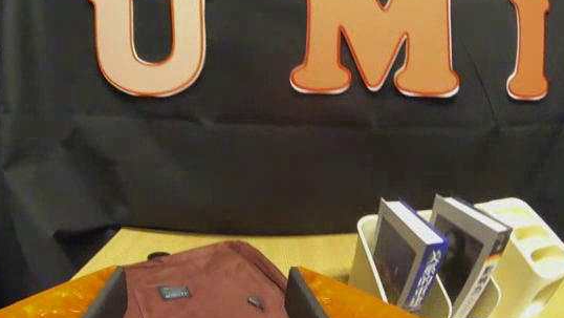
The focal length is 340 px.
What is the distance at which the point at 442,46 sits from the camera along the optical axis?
2.003 feet

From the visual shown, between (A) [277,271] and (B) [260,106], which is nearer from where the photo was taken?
(A) [277,271]

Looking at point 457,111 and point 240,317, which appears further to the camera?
point 457,111

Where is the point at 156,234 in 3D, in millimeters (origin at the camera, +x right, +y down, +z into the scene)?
(-301, 222, 778)

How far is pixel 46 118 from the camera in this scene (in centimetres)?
60.6

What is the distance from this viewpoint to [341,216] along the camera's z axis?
31.22 inches

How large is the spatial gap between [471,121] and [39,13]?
3.388ft

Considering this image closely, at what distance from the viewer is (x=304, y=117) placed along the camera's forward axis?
2.209ft

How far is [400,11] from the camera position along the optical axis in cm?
57.0

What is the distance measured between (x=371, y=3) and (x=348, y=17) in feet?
0.196

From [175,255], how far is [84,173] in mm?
326

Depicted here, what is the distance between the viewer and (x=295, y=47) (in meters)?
0.603

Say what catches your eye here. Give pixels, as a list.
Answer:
- white bookshelf (530, 265)

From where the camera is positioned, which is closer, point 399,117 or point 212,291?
point 212,291

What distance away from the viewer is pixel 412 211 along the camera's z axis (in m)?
0.453

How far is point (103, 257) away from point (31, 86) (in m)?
0.472

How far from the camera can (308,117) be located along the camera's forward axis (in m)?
0.674

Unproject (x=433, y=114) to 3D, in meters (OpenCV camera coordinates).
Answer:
(0.346, -0.098, 0.699)
